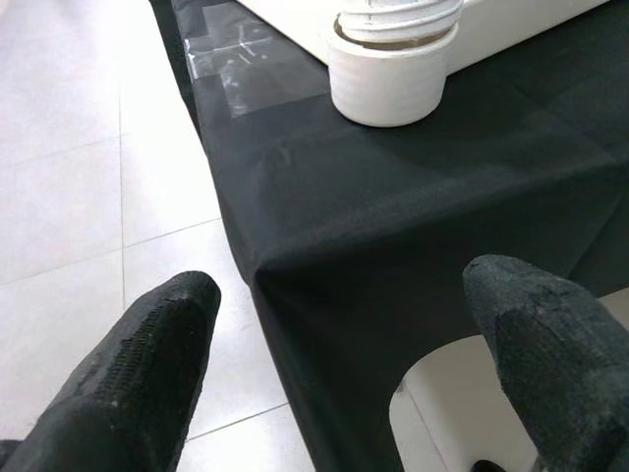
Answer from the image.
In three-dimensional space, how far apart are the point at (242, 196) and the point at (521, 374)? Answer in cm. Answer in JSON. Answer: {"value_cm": 15.2}
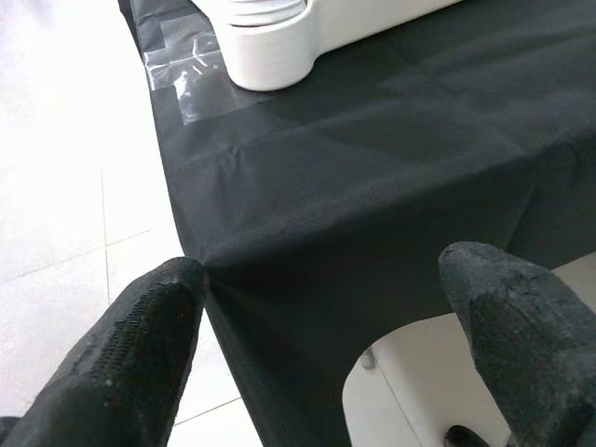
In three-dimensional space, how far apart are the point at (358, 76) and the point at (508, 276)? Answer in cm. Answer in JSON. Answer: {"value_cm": 19.9}
